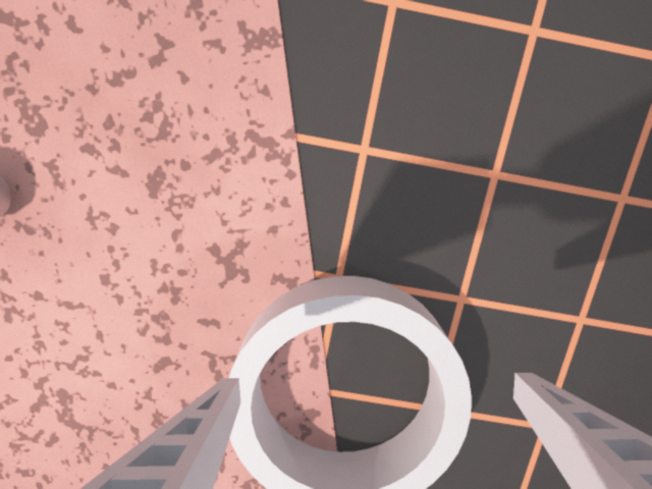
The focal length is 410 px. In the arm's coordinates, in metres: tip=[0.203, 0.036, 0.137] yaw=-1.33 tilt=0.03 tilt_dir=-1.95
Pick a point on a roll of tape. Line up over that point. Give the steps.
Roll of tape: at (373, 465)
Where the gripper would land: (357, 304)
Gap right in the picture ≈ 0.005 m
Gap up in the picture ≈ -0.071 m
Picture right, in the arm's axes = (cos(yaw), sin(yaw)) = (cos(-1.33), sin(-1.33)) = (0.238, -0.971)
Picture up, in the arm's axes = (-sin(yaw), cos(yaw)) = (0.971, 0.238)
Move = gap right × picture right + gap up × picture up = 0.005 × (0.238, -0.971) + (-0.071) × (0.971, 0.238) = (-0.068, -0.022) m
New position = tip + move = (0.203, 0.036) + (-0.068, -0.022) = (0.135, 0.014) m
Distance to move = √((-0.068)² + (-0.022)²) = 0.071 m
Lined up already (within 0.02 m)? 0.071 ≥ 0.02, so no
